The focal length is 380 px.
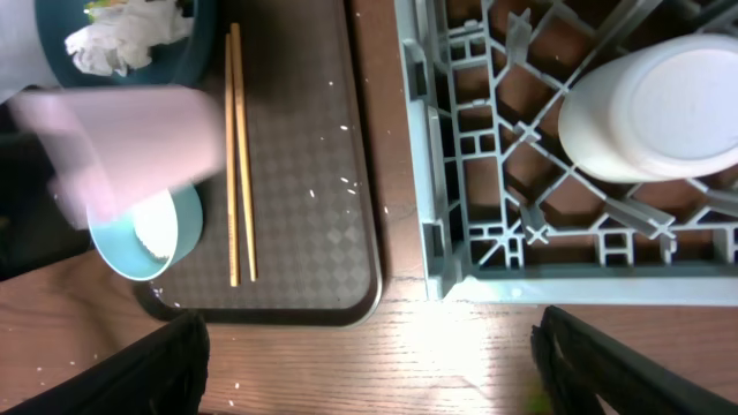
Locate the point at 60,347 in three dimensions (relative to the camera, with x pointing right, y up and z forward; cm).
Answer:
(-41.4, -19.3, 50.3)

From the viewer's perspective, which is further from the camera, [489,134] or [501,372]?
[501,372]

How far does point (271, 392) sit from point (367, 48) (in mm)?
347

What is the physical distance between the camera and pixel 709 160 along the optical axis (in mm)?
146

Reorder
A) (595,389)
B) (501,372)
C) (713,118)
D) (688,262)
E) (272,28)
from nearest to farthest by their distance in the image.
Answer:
(595,389) → (713,118) → (688,262) → (501,372) → (272,28)

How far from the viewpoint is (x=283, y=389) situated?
0.38 m

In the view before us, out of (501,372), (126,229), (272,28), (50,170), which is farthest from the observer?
(126,229)

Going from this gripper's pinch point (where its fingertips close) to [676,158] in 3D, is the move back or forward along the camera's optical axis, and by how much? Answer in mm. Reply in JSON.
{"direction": "forward", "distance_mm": 55}

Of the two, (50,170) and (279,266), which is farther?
(279,266)

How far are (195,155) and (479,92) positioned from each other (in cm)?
20.1

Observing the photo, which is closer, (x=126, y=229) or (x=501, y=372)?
(x=501, y=372)

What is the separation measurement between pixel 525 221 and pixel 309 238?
0.608 feet

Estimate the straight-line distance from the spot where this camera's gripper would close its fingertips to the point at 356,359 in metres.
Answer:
0.27

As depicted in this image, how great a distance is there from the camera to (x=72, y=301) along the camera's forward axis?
0.48 m

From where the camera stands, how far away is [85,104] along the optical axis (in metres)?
0.20

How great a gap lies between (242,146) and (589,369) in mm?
330

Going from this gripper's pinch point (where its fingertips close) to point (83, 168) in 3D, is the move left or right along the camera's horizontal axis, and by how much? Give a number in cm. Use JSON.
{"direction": "left", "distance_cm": 15.3}

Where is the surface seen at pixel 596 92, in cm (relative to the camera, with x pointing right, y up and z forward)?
(11.2, 5.5, 17.9)

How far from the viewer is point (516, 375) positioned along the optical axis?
29.7 cm

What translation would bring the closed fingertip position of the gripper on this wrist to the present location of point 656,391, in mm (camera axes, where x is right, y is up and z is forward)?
(45, 6, -37)

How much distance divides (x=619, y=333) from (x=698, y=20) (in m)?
0.21

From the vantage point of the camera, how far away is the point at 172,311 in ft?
1.36

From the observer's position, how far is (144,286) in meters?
0.42

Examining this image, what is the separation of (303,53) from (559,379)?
0.31 metres

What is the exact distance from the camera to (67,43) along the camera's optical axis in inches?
14.08

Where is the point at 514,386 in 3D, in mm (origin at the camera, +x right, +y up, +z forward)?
(120, -146, 299)

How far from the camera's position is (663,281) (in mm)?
228
